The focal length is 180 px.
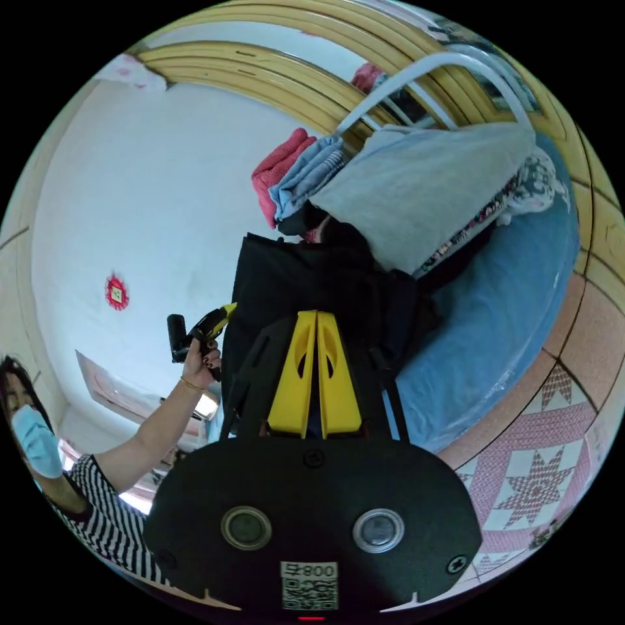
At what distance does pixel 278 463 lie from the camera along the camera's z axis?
0.139 ft

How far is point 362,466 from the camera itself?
1.65 inches
